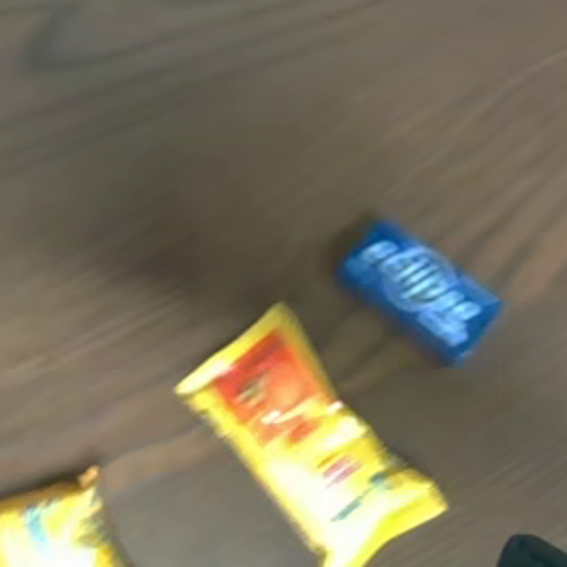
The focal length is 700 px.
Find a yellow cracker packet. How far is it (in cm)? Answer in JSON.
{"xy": [353, 495], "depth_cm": 32.3}
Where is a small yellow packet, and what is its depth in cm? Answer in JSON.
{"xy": [52, 550], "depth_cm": 31.7}
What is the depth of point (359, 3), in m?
0.42
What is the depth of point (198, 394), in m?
0.36
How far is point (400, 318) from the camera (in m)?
0.36
